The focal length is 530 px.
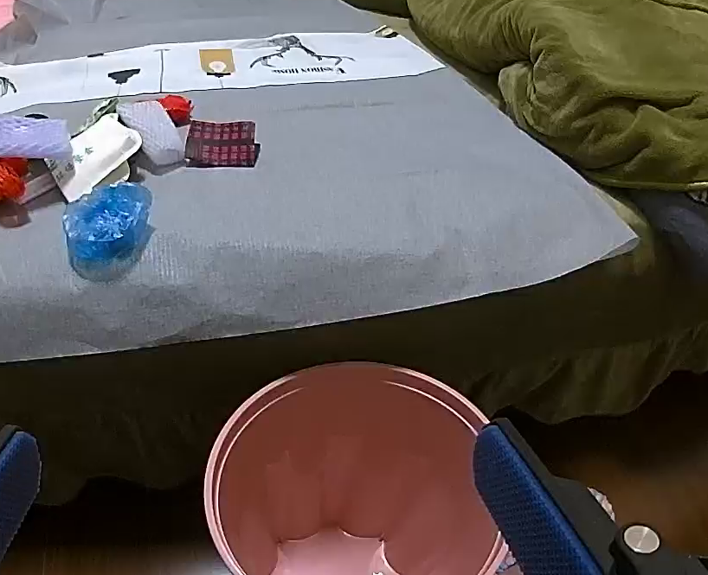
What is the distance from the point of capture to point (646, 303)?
0.585 metres

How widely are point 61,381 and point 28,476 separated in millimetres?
369

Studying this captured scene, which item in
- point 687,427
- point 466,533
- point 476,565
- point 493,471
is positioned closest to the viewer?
point 493,471

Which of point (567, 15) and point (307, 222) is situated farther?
point (567, 15)

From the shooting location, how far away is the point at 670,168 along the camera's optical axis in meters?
0.491

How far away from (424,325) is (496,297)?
71 mm

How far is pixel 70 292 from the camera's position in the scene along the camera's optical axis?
39.5 centimetres

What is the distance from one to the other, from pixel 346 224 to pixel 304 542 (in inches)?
15.93

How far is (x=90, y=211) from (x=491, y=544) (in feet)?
1.417

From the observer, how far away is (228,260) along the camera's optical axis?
434 millimetres

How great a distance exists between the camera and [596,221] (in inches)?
19.58

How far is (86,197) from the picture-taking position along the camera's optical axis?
413 millimetres

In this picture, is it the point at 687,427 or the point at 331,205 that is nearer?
the point at 331,205

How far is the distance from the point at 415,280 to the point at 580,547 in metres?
0.387

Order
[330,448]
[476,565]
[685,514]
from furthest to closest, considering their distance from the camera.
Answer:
[685,514], [330,448], [476,565]

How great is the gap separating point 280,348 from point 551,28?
497 mm

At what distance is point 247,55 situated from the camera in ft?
2.907

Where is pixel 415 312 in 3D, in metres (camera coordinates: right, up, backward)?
(0.054, -0.022, -0.461)

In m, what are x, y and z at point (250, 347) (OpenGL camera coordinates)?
(-0.086, -0.050, -0.440)

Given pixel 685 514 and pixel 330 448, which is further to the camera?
pixel 685 514

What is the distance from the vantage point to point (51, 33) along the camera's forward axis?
1.064 m

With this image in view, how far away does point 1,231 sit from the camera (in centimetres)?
42.7

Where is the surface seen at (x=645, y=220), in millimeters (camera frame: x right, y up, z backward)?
(339, 74, -542)
